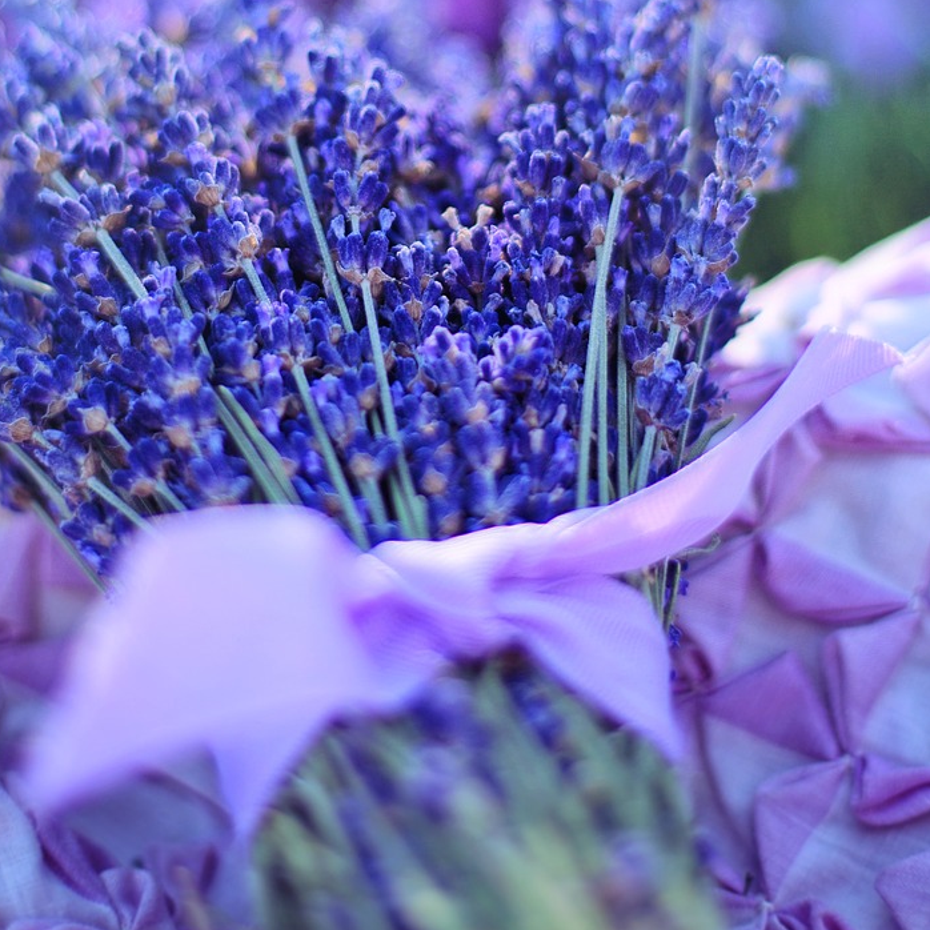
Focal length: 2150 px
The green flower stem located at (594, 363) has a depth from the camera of 37 centimetres.
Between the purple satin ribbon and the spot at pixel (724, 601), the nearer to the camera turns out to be the purple satin ribbon.
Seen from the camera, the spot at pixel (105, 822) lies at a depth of 40 centimetres.
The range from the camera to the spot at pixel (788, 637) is 40 centimetres.
